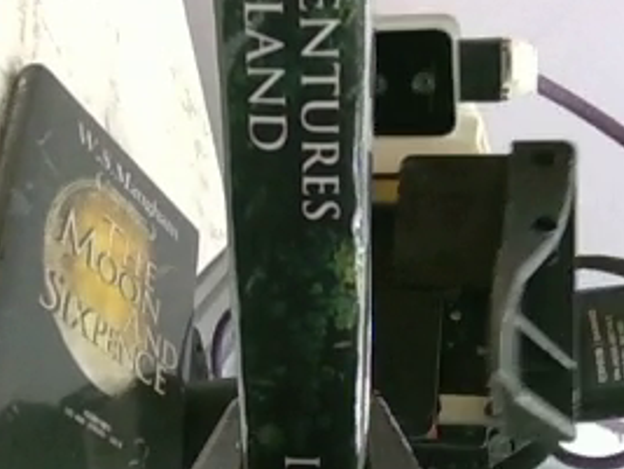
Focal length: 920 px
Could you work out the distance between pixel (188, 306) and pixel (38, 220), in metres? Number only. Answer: 0.13
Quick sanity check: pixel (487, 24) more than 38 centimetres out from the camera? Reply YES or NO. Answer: YES
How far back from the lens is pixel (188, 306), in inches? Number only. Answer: 20
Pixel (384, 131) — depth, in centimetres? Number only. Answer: 35
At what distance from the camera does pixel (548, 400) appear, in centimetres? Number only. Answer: 27
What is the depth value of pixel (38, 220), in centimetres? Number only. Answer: 41
